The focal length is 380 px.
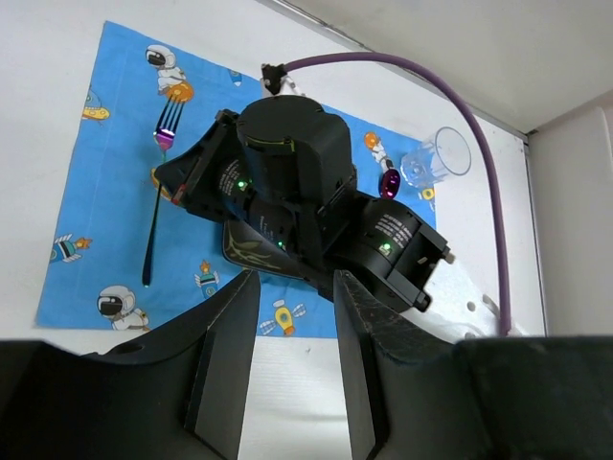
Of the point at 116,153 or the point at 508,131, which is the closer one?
the point at 116,153

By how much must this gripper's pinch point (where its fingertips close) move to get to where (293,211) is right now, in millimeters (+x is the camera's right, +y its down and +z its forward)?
(-5, -33, 114)

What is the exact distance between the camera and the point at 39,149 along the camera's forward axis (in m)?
0.387

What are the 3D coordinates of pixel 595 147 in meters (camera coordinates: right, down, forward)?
(0.627, -0.193, 0.812)

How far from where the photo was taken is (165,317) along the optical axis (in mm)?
412

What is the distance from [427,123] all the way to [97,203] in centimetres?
58.8

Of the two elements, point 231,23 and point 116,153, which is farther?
point 231,23

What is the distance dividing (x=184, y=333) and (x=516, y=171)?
93.4 centimetres

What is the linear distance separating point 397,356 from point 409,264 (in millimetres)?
207

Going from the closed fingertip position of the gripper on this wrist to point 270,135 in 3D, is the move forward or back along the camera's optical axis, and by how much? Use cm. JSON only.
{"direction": "forward", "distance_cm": 8.0}

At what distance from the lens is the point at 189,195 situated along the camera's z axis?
1.067ft

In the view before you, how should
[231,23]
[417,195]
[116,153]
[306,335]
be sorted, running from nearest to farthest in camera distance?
1. [116,153]
2. [306,335]
3. [231,23]
4. [417,195]

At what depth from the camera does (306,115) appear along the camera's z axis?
0.238 metres

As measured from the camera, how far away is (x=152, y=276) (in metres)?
0.414

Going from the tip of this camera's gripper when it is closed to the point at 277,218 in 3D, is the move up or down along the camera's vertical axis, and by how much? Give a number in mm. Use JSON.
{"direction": "up", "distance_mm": 29}

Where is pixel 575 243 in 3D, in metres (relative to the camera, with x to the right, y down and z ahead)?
(0.577, 0.019, 0.805)

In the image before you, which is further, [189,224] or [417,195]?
[417,195]

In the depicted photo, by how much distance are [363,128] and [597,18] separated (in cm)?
43.3

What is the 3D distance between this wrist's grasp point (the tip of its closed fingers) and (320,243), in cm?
11.1

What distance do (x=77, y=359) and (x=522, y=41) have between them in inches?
33.02

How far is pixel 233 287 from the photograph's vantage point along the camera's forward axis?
120 mm

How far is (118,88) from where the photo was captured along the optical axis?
1.446ft

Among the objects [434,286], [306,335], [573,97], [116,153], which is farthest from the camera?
[573,97]

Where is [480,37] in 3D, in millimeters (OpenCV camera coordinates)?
(309, -356, 670)

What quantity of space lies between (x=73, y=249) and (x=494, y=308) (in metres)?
0.396

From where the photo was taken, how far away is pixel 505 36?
0.665 meters

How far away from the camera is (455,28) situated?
2.138ft
